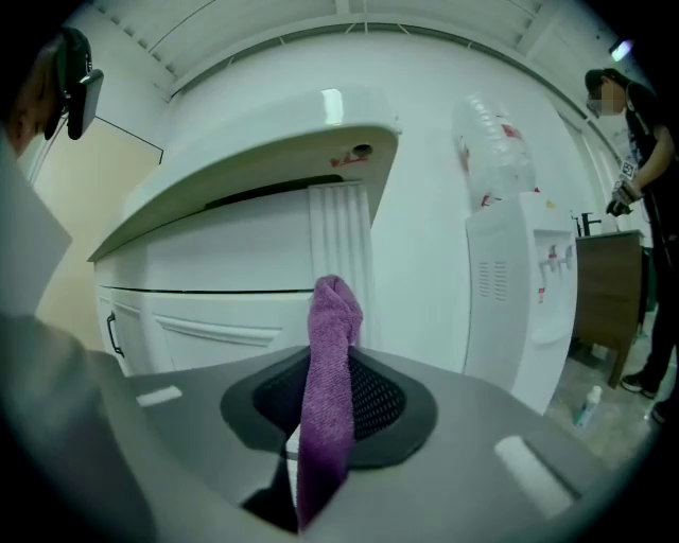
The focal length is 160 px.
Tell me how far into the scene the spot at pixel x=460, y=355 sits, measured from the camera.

55.5 centimetres

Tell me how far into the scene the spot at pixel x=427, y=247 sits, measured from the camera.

57.2 centimetres

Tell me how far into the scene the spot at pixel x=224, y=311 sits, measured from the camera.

13.3 centimetres

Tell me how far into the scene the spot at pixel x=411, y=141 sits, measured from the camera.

56.9 centimetres

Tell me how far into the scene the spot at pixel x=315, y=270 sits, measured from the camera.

12.8 centimetres

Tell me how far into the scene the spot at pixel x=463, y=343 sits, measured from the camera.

55.4 centimetres

